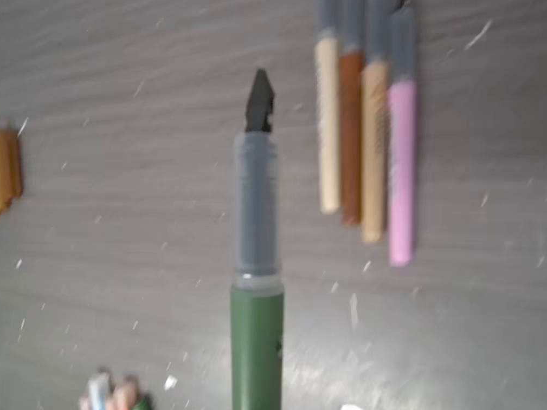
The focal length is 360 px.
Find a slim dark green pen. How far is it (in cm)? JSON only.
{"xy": [258, 294], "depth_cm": 7.7}
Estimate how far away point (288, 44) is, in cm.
20.7
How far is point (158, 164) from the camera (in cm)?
26.1
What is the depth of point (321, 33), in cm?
19.3
